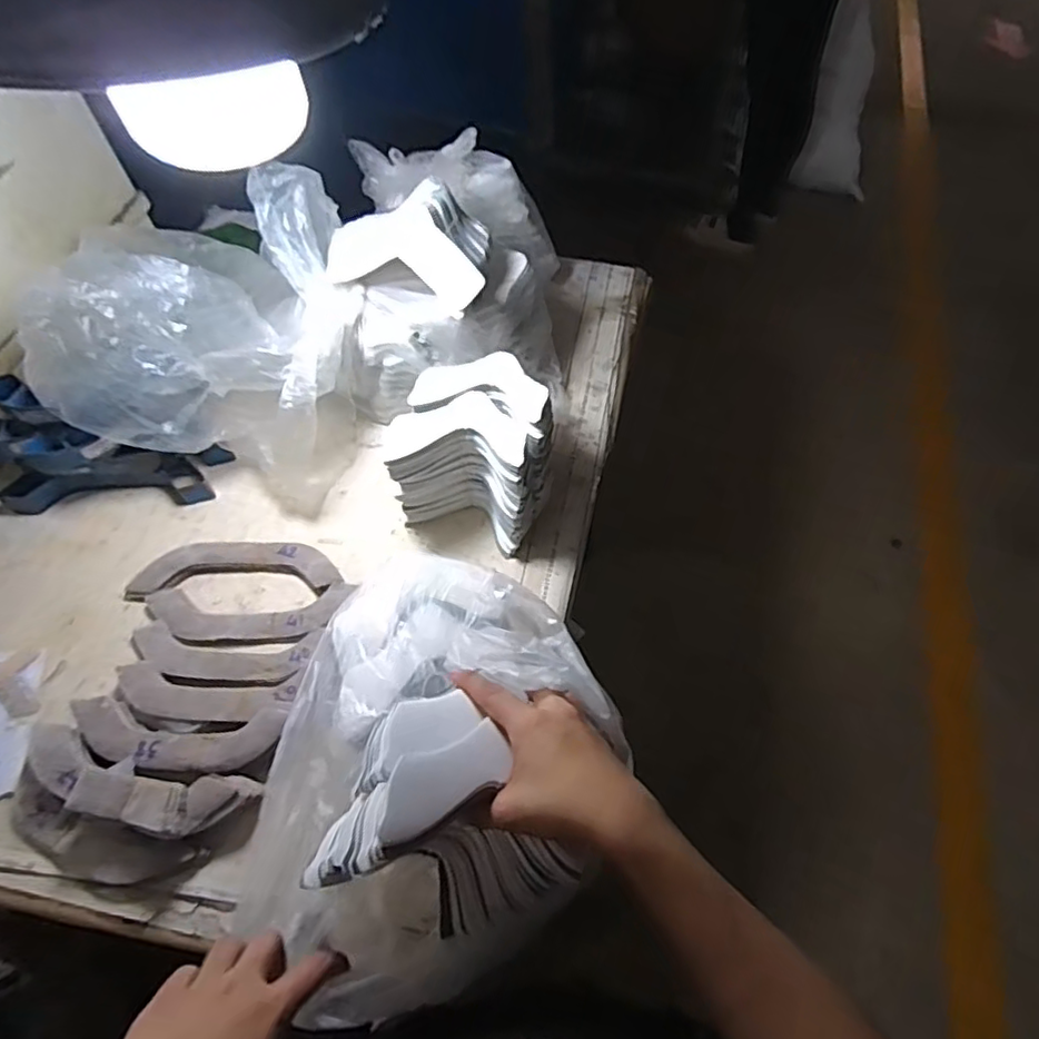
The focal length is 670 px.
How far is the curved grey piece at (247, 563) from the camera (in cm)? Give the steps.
Endpoints: (124, 589), (344, 581)
True span ≈ 24.9 cm
Apparent span = √((344 - 124)² + (589 - 581)²) = 220 px
Distance from the camera = focal length × true span / apparent span = 670 × 24.9 / 220 = 75.8 cm
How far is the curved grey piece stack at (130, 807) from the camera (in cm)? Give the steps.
Endpoints: (18, 784), (225, 842)
True span ≈ 19.7 cm
Apparent span = √((225 - 18)² + (842 - 784)²) = 215 px
Distance from the camera = focal length × true span / apparent span = 670 × 19.7 / 215 = 61.4 cm
